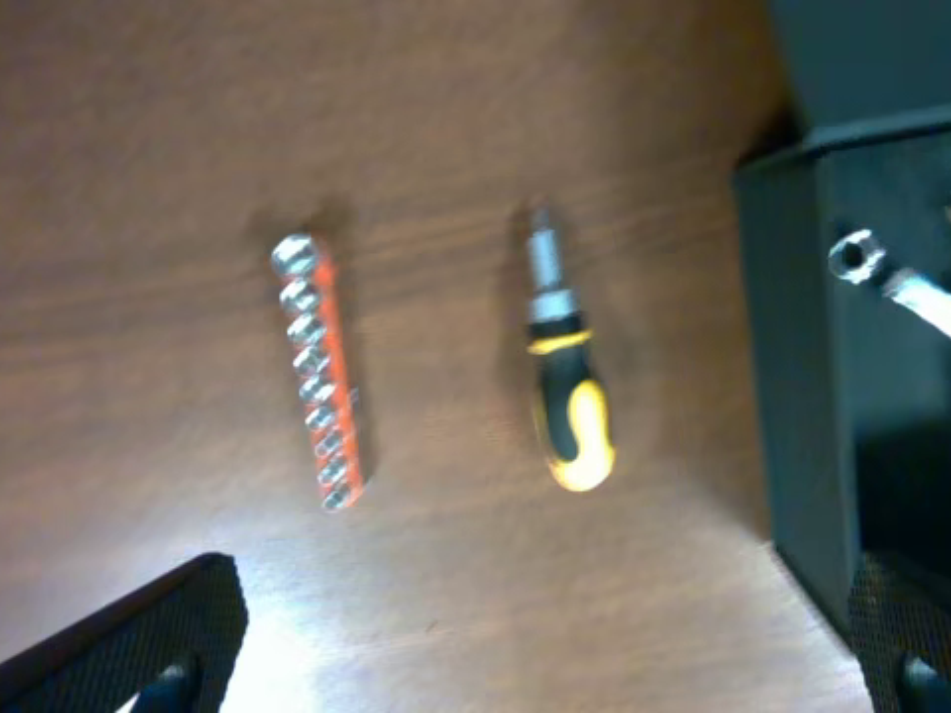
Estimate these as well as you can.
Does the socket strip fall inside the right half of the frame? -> no
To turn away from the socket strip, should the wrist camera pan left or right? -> right
